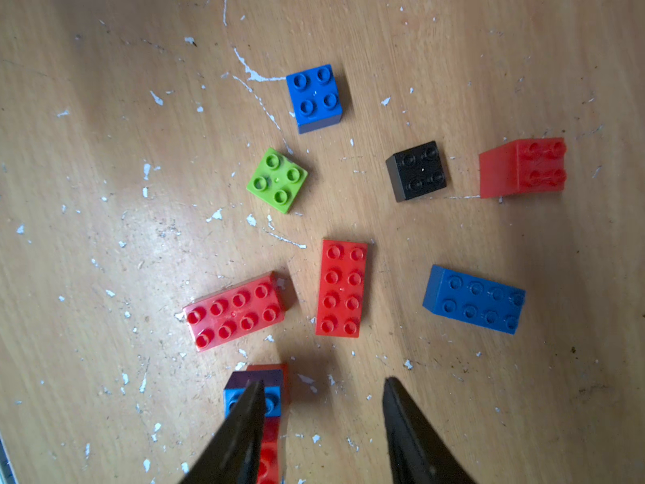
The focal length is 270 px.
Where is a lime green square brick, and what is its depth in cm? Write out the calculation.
Location: (278, 178)
Endpoints: (265, 201), (289, 160)
Apparent size = √((289 - 265)² + (201 - 160)²) = 48 px
Actual size ≈ 3.0 cm
Depth = focal length · actual size / apparent size = 270 · 3.0 / 48 = 16.9 cm
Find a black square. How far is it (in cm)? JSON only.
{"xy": [415, 168], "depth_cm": 18.5}
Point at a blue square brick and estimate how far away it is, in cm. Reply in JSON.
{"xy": [273, 397], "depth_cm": 15.2}
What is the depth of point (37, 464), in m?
0.21
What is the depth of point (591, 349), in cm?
21.9
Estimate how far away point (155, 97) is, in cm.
19.5
